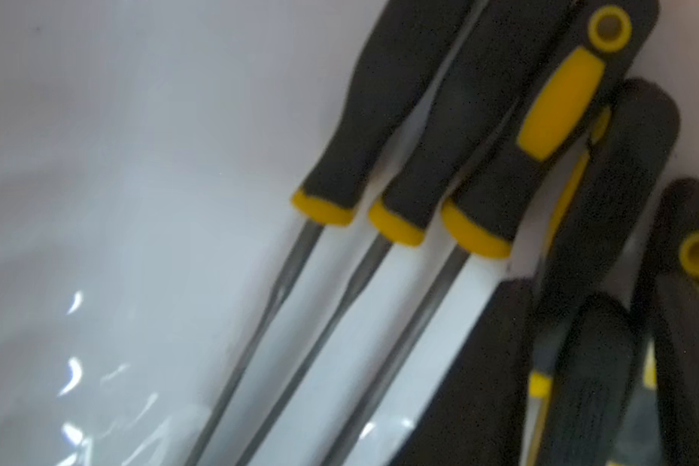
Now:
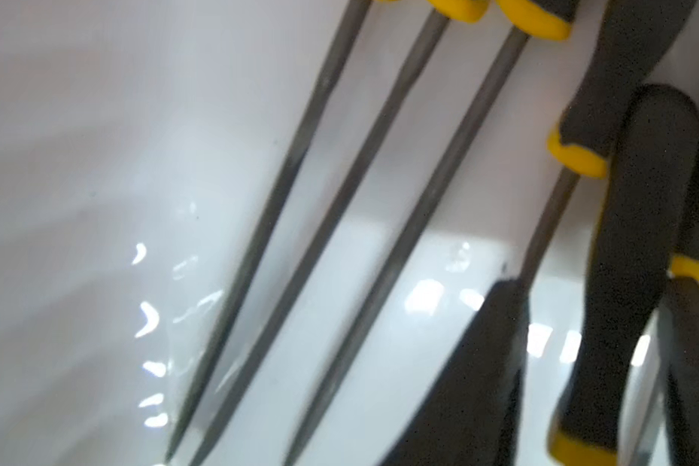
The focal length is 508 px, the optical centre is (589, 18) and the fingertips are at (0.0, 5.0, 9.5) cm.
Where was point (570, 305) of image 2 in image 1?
out of view
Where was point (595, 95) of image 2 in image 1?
[540, 324]
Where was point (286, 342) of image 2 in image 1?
out of view
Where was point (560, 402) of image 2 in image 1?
out of view
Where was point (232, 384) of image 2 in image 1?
out of view
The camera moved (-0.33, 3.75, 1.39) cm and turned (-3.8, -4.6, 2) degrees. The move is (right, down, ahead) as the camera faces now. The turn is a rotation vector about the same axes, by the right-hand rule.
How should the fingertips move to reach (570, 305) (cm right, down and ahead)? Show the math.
In image 1: out of view, so can't triangulate
Depth by eye ≈ 11.6 cm
Right of the camera ≈ -0.4 cm
Down from the camera ≈ 6.2 cm
Offset = (right, down, depth) - fingertips = (-0.4, 6.2, 11.6) - (0.0, 5.0, 9.5) = (-0.4, 1.2, 2.1) cm
Between the fingers? no
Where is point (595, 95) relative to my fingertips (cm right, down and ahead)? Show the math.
In image 1: (540, 324)
Lens distortion: small, but non-square pixels can throw off triangulation
Depth by eye ≈ 9.6 cm
Right of the camera = (x - centre x) · depth / focal length = (595 - 589) · 9.6 / 508 = 0.1 cm
Down from the camera = (y - centre y) · depth / focal length = (95 - 18) · 9.6 / 508 = 1.5 cm
Offset = (right, down, depth) - fingertips = (0.1, 1.5, 9.6) - (0.0, 5.0, 9.5) = (0.1, -3.5, 0.1) cm
Between the fingers? no
